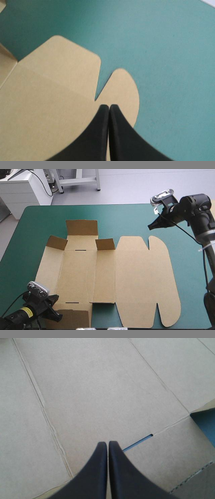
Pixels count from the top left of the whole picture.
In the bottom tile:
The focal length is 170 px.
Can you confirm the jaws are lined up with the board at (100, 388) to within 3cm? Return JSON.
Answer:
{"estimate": true}
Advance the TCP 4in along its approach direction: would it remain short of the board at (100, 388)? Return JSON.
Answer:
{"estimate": true}
